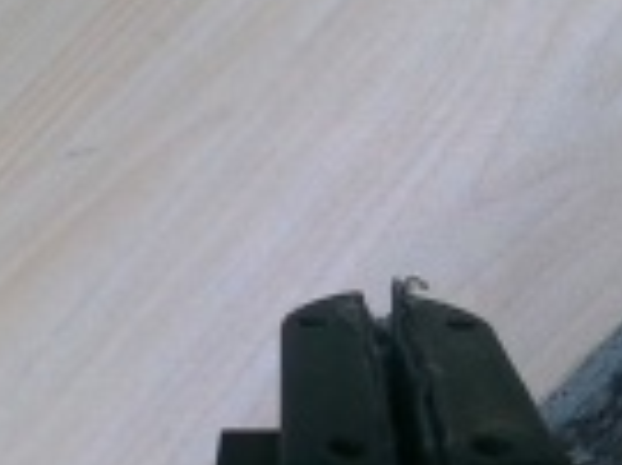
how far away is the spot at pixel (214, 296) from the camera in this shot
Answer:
I'd say 19.4 cm.
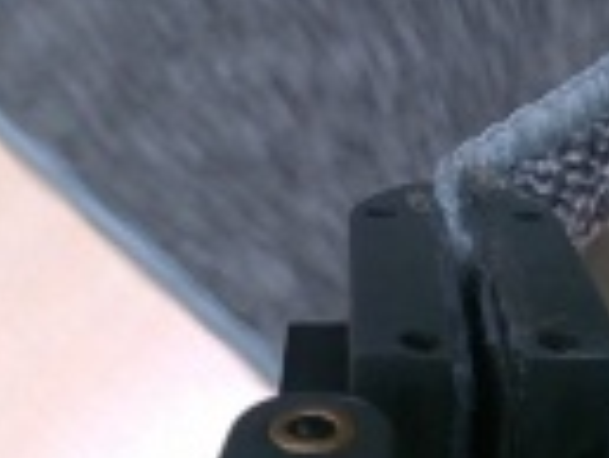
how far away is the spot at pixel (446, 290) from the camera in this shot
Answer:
I'd say 8.9 cm.
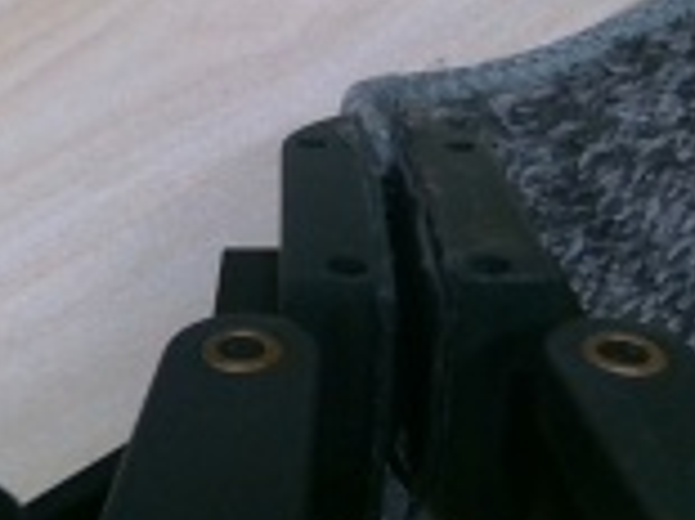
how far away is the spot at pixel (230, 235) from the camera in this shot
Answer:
I'd say 14.2 cm.
